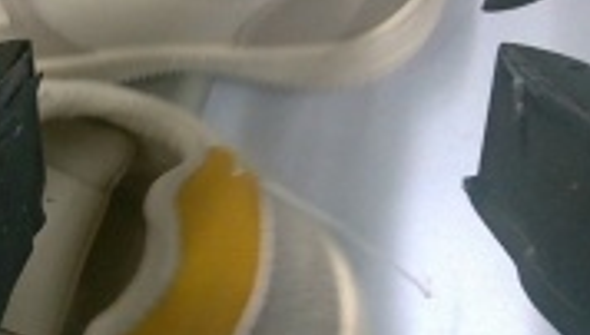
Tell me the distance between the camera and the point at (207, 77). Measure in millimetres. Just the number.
210
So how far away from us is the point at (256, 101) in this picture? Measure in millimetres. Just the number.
209
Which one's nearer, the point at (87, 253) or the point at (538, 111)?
point at (538, 111)
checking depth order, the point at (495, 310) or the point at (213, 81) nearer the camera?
point at (495, 310)
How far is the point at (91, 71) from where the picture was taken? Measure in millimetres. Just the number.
161
